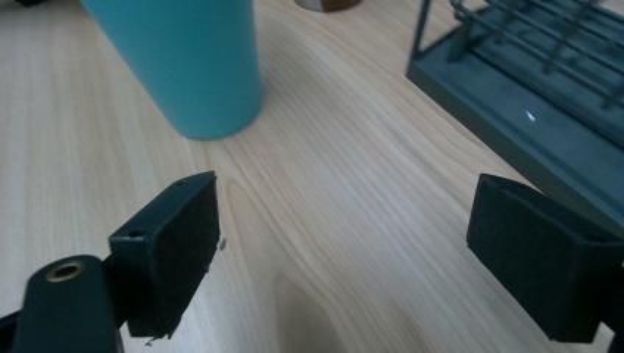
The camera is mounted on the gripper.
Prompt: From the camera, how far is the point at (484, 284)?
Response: 13.2 centimetres.

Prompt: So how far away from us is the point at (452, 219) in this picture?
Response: 15.0 centimetres.

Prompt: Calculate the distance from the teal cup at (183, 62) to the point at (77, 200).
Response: 9.5 centimetres.

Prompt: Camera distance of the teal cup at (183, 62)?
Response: 14.4 centimetres.

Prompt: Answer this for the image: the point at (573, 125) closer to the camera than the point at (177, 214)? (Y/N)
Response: N.

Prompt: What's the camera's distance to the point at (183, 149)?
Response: 18.6 centimetres.

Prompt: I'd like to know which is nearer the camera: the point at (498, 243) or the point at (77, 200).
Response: The point at (498, 243).

